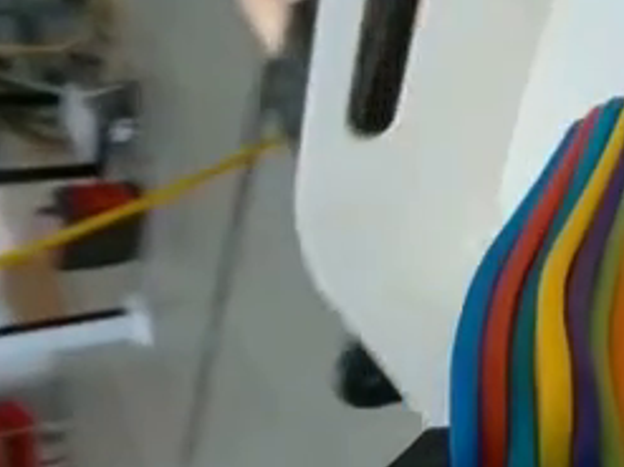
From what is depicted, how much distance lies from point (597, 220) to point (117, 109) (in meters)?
4.163

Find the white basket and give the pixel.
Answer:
(463, 145)

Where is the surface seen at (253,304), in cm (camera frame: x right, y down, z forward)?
(-19.5, 25.4, 298.0)

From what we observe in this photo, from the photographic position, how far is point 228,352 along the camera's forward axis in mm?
3306

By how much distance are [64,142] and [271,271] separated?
6.503 feet

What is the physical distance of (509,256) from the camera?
3.91 inches

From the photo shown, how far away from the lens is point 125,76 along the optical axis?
3.986 metres

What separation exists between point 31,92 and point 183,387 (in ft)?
5.249

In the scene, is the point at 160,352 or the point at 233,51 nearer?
the point at 233,51

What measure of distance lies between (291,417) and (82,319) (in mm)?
2206

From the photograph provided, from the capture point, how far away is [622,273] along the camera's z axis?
9.3 centimetres

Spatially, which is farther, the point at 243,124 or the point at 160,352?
the point at 160,352

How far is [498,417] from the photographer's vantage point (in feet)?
0.283

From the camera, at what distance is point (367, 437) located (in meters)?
2.320

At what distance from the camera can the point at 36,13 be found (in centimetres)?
452.8

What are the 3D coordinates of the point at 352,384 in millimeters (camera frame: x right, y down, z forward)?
(18, 66, 359)

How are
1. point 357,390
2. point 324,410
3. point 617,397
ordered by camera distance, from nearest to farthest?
1. point 617,397
2. point 357,390
3. point 324,410

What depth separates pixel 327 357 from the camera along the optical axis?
97.97 inches
